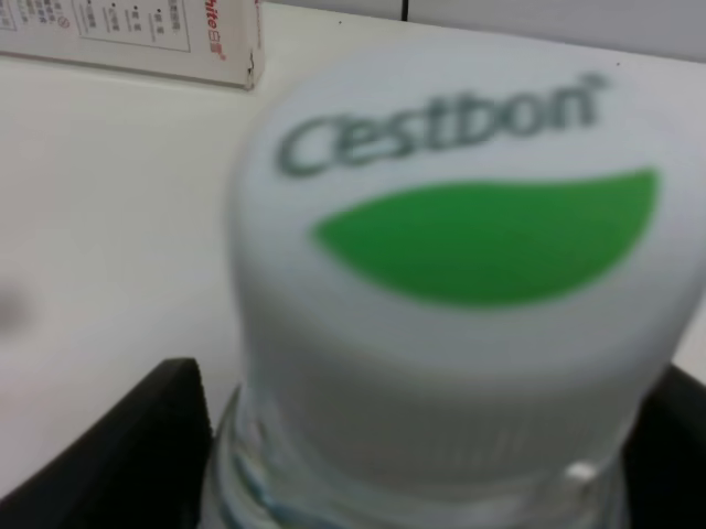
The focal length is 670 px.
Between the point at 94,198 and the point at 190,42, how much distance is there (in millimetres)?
83

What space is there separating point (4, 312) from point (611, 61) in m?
0.29

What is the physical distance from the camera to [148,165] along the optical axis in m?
0.24

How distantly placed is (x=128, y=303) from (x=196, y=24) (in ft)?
0.41

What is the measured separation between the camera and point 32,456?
160mm

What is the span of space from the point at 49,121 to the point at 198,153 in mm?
59

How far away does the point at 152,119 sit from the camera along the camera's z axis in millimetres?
258

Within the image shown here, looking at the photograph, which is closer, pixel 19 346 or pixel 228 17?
pixel 19 346

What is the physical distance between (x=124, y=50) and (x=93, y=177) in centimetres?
7.0

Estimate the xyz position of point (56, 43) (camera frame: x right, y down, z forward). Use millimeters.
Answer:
(-119, -89, 271)

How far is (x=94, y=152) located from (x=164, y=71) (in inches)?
2.21

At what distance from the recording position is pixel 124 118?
0.26 metres

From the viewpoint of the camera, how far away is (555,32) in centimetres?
33.6

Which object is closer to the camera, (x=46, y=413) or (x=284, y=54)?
(x=46, y=413)

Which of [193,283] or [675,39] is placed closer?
[193,283]

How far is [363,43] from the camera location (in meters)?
0.31

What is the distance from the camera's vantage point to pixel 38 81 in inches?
10.65

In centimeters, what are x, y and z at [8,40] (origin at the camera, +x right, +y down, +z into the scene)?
(-13.8, -9.0, 27.0)

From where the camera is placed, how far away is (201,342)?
0.19 metres

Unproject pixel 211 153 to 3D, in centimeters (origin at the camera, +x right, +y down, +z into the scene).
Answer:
(-5.3, -4.1, 24.7)

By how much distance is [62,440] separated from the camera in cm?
16.4
